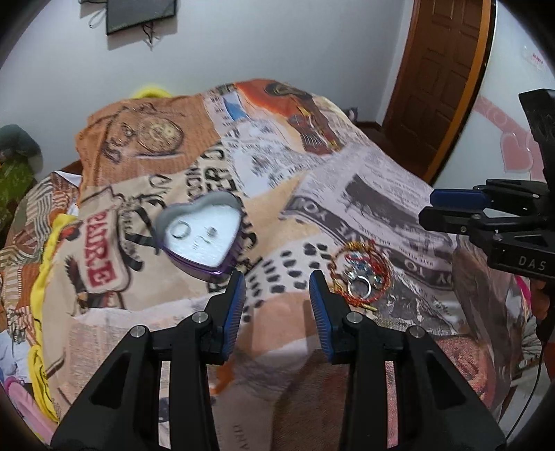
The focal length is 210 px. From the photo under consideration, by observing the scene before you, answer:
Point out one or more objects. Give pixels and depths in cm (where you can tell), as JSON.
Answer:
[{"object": "wooden door", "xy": [441, 69]}, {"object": "silver ring", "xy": [181, 230]}, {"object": "yellow cloth", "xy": [42, 277]}, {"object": "purple heart-shaped tin", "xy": [201, 236], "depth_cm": 21.6}]

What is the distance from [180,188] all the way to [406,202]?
0.330 m

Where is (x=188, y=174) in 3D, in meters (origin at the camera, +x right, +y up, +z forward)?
(-0.130, 0.071, 0.286)

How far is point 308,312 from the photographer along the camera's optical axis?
15.1 centimetres

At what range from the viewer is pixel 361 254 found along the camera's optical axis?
0.194 m

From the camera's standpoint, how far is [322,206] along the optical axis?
23.2 centimetres

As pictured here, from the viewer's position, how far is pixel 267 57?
107.9 centimetres

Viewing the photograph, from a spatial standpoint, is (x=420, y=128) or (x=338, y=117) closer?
(x=338, y=117)

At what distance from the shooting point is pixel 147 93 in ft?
2.979

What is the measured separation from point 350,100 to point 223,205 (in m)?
1.898

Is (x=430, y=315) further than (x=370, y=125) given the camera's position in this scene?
No

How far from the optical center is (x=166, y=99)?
52.0 centimetres

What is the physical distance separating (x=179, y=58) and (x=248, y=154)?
110.2 cm

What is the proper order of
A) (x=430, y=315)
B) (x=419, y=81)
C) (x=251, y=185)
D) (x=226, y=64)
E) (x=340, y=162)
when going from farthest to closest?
(x=419, y=81), (x=226, y=64), (x=340, y=162), (x=251, y=185), (x=430, y=315)

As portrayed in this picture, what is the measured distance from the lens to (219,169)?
31.3 cm

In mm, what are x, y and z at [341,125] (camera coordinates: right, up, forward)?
(171, 265, 517)

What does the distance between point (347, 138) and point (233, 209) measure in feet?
1.231

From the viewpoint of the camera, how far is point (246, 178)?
30.4 centimetres
